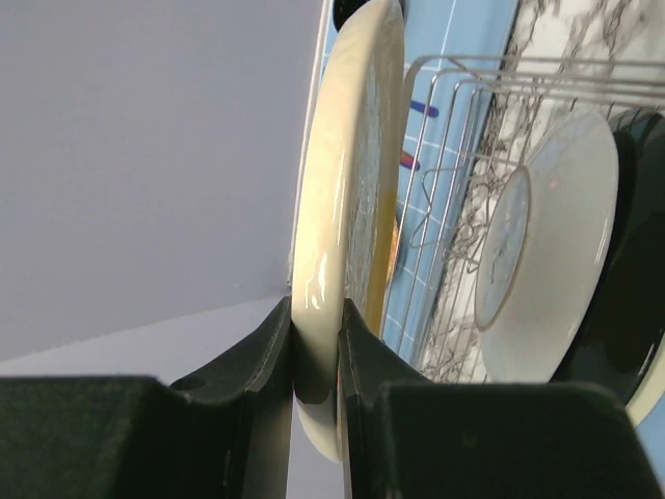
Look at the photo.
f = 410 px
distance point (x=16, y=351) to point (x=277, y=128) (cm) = 50
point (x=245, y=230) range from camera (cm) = 73
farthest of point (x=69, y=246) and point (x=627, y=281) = point (x=69, y=246)
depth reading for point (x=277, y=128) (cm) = 67
